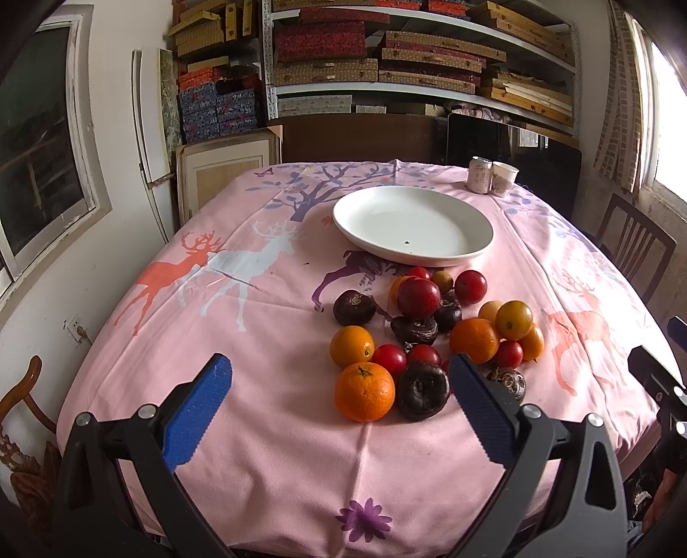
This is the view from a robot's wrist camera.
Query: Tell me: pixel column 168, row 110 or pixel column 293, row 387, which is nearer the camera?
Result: pixel column 293, row 387
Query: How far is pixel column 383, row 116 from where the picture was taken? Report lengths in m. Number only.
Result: 1.154
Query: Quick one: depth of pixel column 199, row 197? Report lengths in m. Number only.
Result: 1.321
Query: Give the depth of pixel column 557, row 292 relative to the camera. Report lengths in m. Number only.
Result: 0.283
